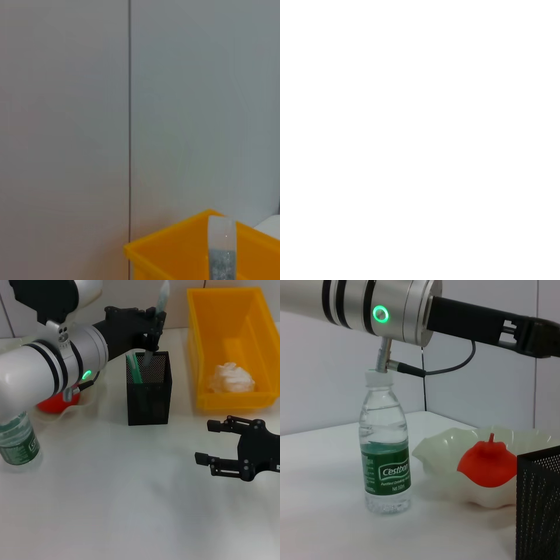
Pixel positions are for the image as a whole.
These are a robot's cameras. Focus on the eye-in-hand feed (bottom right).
**I need to know: is the bottle at pixel (384,455) over 69 cm from the camera? (yes/no)**
No.

**Which is closer to the camera if you compare the orange at pixel (487,463) and the fruit plate at pixel (438,455)?**
The orange.

**Work out how far pixel (320,333) is from the camera's viewpoint. Answer in centimeters.**
80.6 cm.

**If I'm looking through this camera, how far away is pixel (428,431)? Answer in centimeters.**
77.6 cm.

**If I drew a straight line from pixel (471,366) to the orange at pixel (487,463), how long would it be? Answer in centimeters.**
36.0 cm.

**What's the depth of pixel (353,449) in this frame? Answer in centimeters.**
68.7 cm.

**If you measured straight from the fruit plate at pixel (438,455) to pixel (353,449) with a ruler, what would you get? Answer in centimeters.**
21.6 cm.

**What's the distance from my viewpoint to pixel (522,427)? Answer in centimeters.**
65.5 cm.

